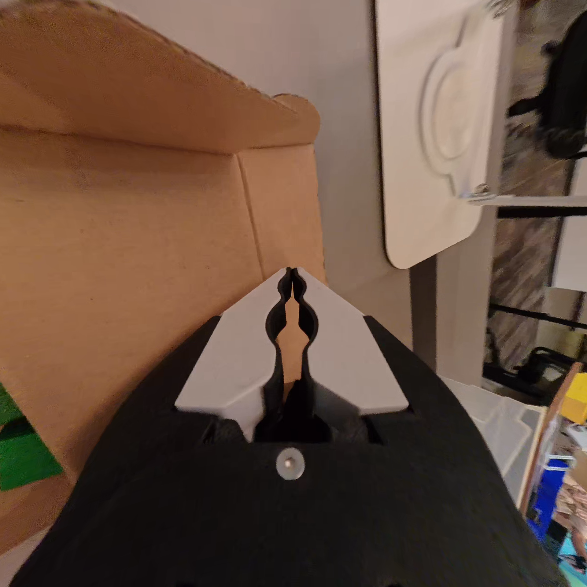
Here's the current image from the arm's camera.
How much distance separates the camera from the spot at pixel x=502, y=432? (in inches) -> 7.5 inches.
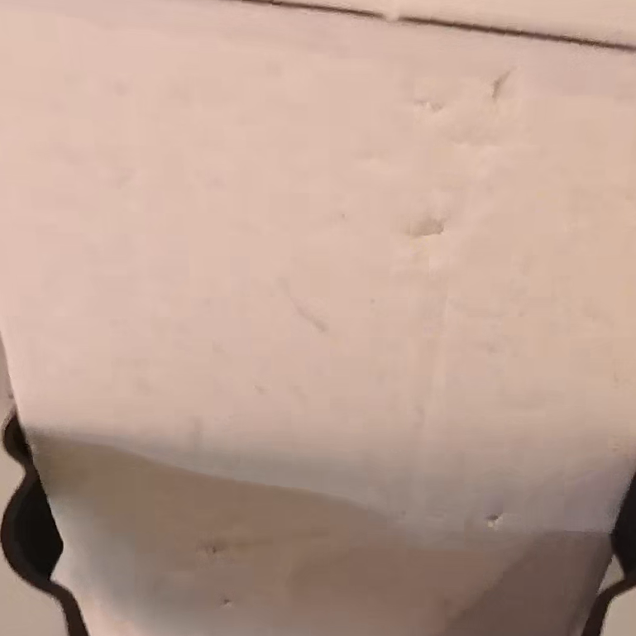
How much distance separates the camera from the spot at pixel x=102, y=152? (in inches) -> 3.6 inches.
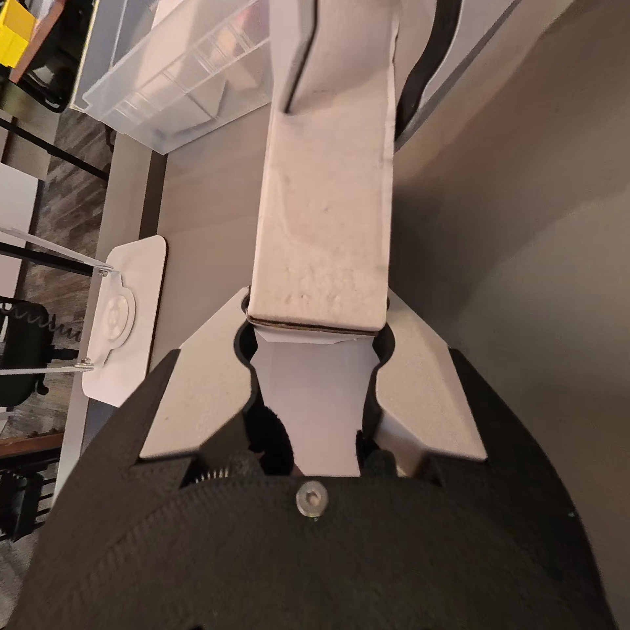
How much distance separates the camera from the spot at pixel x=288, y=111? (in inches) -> 4.2 inches.
